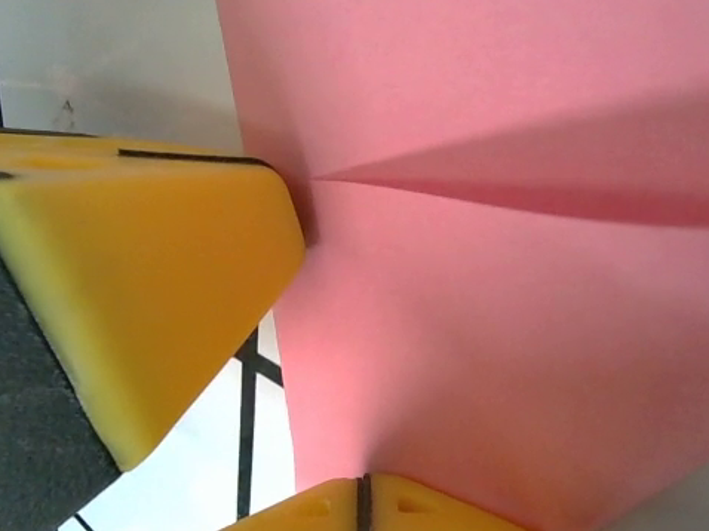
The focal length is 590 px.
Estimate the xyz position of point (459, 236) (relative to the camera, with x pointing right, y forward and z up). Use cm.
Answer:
(1.3, 7.3, 0.4)

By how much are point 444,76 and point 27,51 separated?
0.11 m

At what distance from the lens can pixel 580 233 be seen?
6.3 cm

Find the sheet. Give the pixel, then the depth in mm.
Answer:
[516, 346], 71 mm

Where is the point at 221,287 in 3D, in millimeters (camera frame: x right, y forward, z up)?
(-17, 73, -3)

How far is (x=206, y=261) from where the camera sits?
72mm

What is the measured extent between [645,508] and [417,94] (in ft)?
0.18

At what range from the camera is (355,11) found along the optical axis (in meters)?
0.07

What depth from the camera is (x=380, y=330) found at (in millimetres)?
84

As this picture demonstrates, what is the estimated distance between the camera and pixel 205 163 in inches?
3.11

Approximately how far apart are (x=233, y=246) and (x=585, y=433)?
48 mm

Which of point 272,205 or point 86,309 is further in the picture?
point 272,205

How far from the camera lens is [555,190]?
0.06 metres

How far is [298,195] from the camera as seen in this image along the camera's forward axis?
89 millimetres

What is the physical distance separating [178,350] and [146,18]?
0.215ft

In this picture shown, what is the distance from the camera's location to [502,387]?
7.3cm
